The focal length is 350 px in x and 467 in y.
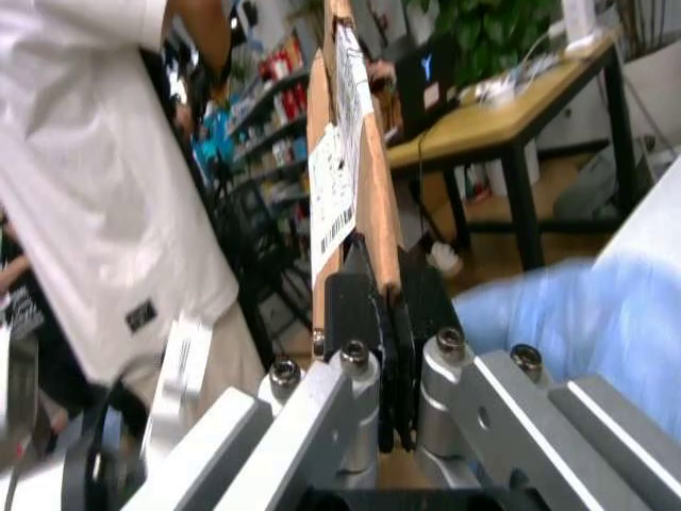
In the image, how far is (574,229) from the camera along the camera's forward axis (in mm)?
1722

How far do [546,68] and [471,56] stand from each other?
1.068m

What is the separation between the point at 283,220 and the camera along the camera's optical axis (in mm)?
3008

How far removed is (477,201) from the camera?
2.725 m

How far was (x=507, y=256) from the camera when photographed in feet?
6.450

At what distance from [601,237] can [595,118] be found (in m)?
0.999

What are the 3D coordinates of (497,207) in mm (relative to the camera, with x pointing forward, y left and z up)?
(2467, -1134, 277)

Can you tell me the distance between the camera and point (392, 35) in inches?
124.91

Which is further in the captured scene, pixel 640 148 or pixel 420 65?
pixel 640 148

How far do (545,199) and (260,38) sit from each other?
135.72 inches

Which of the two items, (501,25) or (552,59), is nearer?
(552,59)

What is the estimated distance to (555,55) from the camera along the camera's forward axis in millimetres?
1262

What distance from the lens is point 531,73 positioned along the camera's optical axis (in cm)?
128.8

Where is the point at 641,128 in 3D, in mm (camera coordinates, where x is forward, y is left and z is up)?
(1799, -1581, 512)

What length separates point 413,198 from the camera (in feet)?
5.777

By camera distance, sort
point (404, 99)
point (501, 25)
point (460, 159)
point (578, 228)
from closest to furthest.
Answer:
point (460, 159) < point (404, 99) < point (578, 228) < point (501, 25)

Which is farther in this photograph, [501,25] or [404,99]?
[501,25]

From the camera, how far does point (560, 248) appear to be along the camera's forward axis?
1.780m

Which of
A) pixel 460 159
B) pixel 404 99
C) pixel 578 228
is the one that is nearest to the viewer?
pixel 460 159

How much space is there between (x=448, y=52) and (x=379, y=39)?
6.088ft

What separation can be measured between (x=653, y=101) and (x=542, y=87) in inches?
43.97

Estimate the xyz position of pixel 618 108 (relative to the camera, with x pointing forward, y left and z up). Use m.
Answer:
(1.327, -1.081, 0.436)

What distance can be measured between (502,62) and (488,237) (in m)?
0.819
